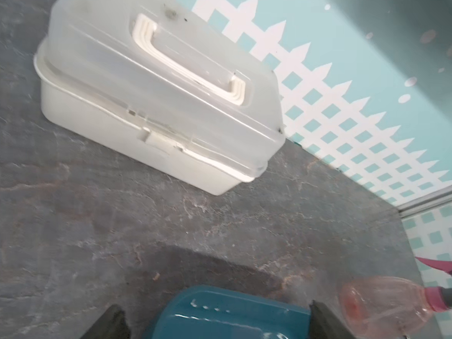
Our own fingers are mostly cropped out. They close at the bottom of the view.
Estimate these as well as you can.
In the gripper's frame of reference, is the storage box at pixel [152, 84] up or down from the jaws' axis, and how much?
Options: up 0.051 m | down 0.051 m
up 0.051 m
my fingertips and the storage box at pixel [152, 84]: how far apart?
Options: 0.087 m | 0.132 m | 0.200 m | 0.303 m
0.200 m
